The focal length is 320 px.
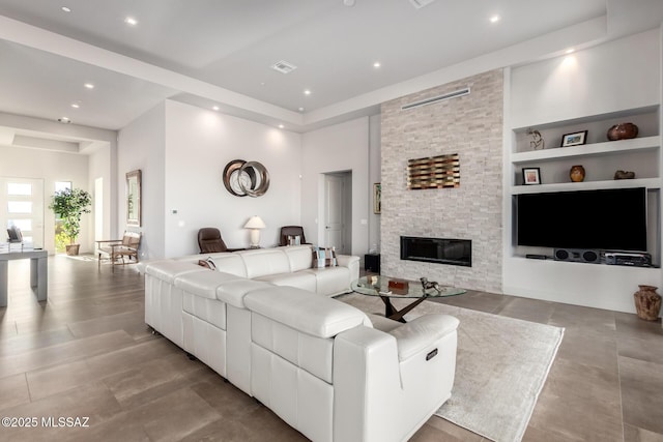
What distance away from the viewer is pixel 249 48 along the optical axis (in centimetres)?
480

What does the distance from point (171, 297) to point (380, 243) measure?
460cm

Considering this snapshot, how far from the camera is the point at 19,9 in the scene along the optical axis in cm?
388

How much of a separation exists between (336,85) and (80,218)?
9.27 meters

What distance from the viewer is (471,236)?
17.1ft

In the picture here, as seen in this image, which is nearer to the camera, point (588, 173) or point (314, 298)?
point (314, 298)

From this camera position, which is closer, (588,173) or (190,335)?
(190,335)

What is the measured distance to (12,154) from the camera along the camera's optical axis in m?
9.23

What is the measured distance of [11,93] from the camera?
6.01m

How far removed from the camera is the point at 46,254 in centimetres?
464

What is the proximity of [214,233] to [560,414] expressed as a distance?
6089mm

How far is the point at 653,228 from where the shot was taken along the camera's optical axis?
4121mm

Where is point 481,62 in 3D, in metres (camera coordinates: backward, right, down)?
(-5.07, 2.36, -2.50)

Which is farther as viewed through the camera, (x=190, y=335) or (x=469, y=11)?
(x=469, y=11)

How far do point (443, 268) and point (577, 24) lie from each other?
3.88 metres

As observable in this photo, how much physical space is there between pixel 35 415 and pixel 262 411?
138 cm

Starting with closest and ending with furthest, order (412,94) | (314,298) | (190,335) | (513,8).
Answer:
1. (314,298)
2. (190,335)
3. (513,8)
4. (412,94)

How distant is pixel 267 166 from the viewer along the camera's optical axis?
26.2 feet

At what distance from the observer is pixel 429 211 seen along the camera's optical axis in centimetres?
573

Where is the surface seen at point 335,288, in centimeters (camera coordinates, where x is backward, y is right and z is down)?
(-461, 5, 97)

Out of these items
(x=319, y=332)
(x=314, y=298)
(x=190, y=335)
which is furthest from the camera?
(x=190, y=335)

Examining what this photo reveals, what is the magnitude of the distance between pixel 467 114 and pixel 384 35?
187 cm

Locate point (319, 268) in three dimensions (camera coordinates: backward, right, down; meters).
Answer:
(-4.73, -0.18, 0.70)
